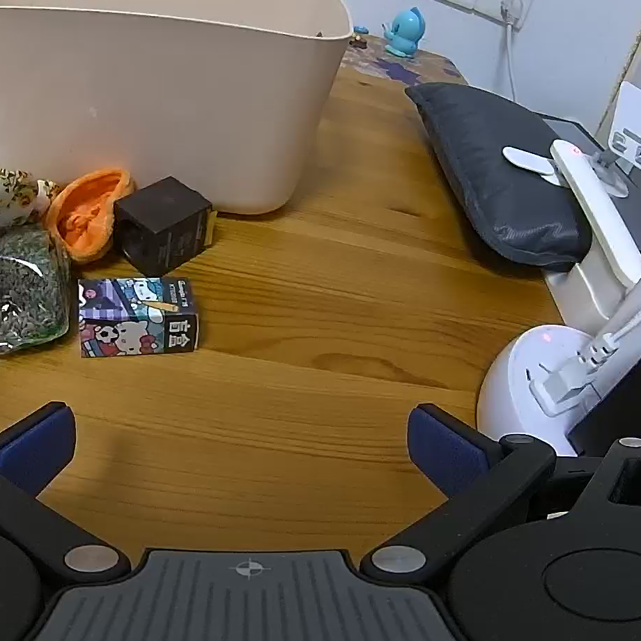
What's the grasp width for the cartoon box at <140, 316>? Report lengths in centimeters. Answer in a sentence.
Measured across, the cartoon box at <140, 316> comes to 3.4 centimeters.
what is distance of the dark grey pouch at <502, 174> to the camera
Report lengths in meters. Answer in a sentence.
In this image, the depth of the dark grey pouch at <502, 174> is roughly 0.323 meters.
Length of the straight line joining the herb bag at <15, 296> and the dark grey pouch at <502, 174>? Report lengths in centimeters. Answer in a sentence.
A straight line from the herb bag at <15, 296> to the dark grey pouch at <502, 174> would be 30.9 centimeters long.
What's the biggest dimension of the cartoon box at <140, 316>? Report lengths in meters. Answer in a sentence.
At its longest, the cartoon box at <140, 316> measures roughly 0.051 meters.
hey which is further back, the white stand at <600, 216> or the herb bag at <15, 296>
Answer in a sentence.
Comparing the white stand at <600, 216> with the herb bag at <15, 296>, the object at greater depth is the white stand.
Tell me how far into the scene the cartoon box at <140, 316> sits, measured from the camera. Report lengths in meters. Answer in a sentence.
The distance from the camera to the cartoon box at <140, 316> is 0.213 meters.
